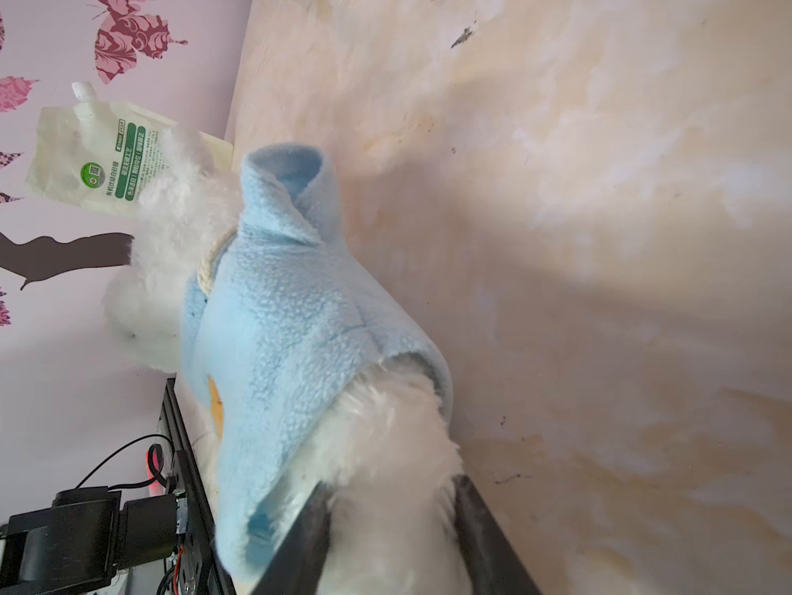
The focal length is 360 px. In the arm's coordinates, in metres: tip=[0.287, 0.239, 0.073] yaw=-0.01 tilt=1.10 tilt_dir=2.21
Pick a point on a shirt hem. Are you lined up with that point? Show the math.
Shirt hem: at (325, 398)
Spot straight below the gripper: (515, 472)
Offset right in the picture ≈ -0.002 m
Offset up in the picture ≈ 0.023 m
Picture right, in the arm's axes = (cos(yaw), sin(yaw)) = (cos(-0.01), sin(-0.01)) = (1.000, -0.010)
Picture up, in the arm's axes = (-sin(yaw), cos(yaw)) = (0.010, 1.000)
Move = offset right * picture right + offset up * picture up = -0.002 * (1.000, -0.010) + 0.023 * (0.010, 1.000) = (-0.002, 0.023) m
Target = tip + move = (0.287, 0.239) + (-0.002, 0.023) = (0.285, 0.262) m
Length of the move = sqrt((-0.002)^2 + 0.023^2) = 0.023 m
Lined up (within 0.02 m)? 0.023 >= 0.02, so no
